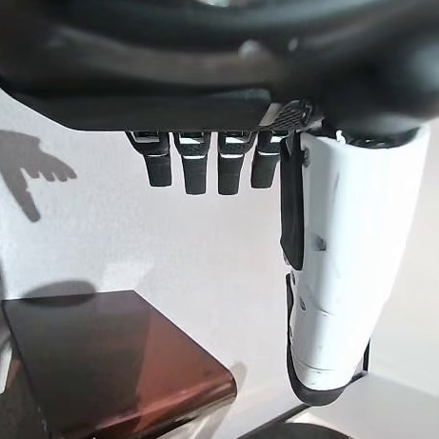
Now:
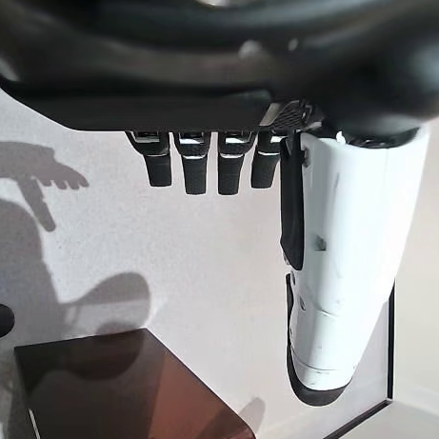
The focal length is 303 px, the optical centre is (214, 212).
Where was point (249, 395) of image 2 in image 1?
[233, 359]
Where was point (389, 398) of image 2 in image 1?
[365, 370]
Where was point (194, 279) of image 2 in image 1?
[182, 246]
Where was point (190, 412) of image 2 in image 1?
[177, 361]
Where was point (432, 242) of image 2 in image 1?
[413, 222]
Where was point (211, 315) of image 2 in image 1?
[198, 282]
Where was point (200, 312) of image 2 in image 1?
[187, 279]
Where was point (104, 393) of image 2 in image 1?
[92, 343]
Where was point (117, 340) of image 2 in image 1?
[105, 299]
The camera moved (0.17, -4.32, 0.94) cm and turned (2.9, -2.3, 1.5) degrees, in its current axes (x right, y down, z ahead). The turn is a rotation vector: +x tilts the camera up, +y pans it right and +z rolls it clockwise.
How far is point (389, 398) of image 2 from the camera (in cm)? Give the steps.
In image 1: (365, 370)
Lens distortion: small
With the camera's turn undone = (365, 370) rotated by (-2.9, 2.3, -1.5) degrees = (390, 389)
Parallax in y = 389 − 398 = -9 px, too small to triangulate
Depth by eye ≈ 166.7 cm
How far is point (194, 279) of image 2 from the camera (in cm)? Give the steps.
In image 1: (182, 246)
Lens distortion: small
With the camera's turn undone = (182, 246) rotated by (-2.9, 2.3, -1.5) degrees = (195, 262)
Parallax in y = 262 − 279 = -17 px
Pixels from centre = 262 − 212 = 50 px
Depth = (focal length × move down − pixels from centre × move ahead) / parallax = (303 × (-4.32) − 50 × 0.94) / (-17) = (-1308.96 − 47) / (-17) = -1355.96 / (-17) = 79.8 cm
